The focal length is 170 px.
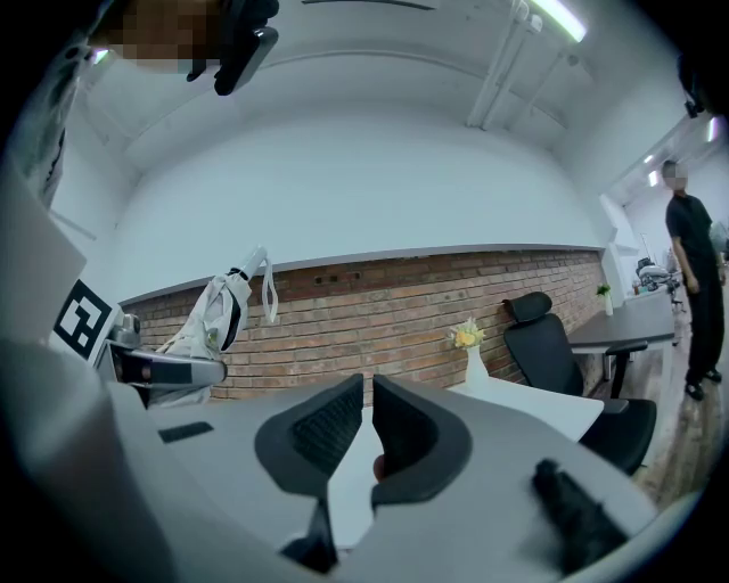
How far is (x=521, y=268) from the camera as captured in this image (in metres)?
0.951

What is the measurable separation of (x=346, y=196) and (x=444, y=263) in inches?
25.21

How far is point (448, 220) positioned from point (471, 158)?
754mm

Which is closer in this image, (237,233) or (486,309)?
(237,233)

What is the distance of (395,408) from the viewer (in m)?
0.078

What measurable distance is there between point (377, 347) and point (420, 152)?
127.0 cm

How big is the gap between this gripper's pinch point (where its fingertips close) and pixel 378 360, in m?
0.716

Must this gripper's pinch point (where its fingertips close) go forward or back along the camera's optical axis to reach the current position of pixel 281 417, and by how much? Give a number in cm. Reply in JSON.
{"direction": "back", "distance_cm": 5.0}

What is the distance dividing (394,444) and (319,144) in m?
1.394

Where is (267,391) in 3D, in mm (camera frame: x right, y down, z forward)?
(-482, 483, 699)

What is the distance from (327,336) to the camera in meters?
0.783

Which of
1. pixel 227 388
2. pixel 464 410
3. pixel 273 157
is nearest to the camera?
pixel 464 410

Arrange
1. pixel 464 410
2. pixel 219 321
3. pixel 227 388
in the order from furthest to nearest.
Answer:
pixel 227 388
pixel 219 321
pixel 464 410

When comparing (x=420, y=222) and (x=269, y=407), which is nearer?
(x=269, y=407)

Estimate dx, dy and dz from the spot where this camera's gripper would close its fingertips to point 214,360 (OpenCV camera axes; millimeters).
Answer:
(-162, 24, 41)

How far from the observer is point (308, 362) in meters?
0.748

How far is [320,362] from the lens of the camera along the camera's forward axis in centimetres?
75.1

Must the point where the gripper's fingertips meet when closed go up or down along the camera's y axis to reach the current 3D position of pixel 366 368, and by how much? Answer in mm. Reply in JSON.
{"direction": "down", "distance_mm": 302}

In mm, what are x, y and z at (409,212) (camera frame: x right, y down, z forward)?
(216, -401, 813)

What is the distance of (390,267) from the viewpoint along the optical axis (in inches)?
34.82

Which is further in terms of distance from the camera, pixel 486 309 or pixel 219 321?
pixel 486 309

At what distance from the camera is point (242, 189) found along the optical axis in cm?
80.0

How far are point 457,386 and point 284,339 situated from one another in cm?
88.0

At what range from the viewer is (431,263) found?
90.4cm

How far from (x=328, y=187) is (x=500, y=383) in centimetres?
128.5

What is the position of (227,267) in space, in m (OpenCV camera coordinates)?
(-0.670, -0.118, 0.693)

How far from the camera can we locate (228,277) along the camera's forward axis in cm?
19.0
